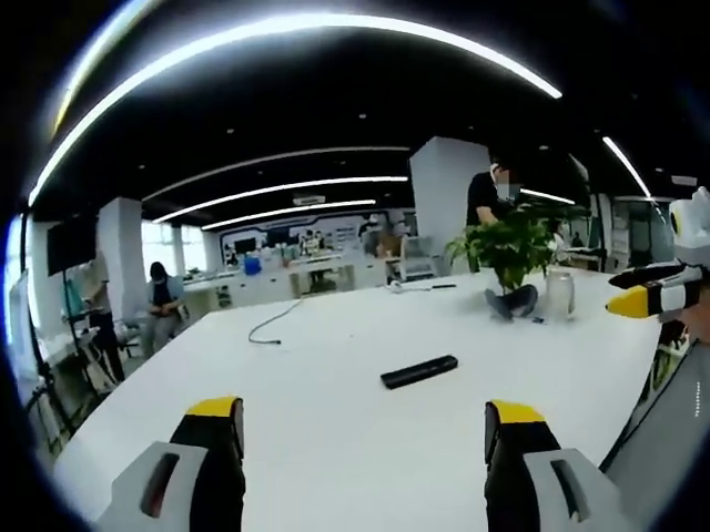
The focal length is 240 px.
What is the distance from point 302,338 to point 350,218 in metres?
4.940

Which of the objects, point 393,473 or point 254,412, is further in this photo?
point 254,412

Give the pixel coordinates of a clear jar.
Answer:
(558,297)

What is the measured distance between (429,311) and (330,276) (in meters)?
4.232

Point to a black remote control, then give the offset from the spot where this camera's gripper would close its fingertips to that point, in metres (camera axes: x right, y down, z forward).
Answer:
(418, 371), offset (0.096, 0.103, 0.276)

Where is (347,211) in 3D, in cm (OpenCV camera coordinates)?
(-45.6, -176.4, 522.0)

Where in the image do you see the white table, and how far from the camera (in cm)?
[333,421], 30.7 cm

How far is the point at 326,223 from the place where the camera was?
5.171 metres

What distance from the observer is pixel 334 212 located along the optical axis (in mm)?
5162

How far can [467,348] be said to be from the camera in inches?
18.96

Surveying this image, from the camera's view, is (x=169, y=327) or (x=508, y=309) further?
(x=169, y=327)

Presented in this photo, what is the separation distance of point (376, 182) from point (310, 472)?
5.517 meters

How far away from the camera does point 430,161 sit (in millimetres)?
3112

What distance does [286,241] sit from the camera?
16.509ft

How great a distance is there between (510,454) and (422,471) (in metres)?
0.211

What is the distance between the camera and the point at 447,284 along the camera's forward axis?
1.131 m

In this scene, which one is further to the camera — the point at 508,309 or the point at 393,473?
the point at 508,309

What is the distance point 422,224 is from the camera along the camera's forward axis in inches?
150.30

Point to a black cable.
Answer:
(271, 341)

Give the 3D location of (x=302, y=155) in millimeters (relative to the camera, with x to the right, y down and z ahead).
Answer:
(-1092, -2207, 3379)

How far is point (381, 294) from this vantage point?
1091mm

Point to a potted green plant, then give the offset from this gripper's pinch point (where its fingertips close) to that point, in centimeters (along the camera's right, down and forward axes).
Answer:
[511,255], offset (43.8, -14.7, 48.4)
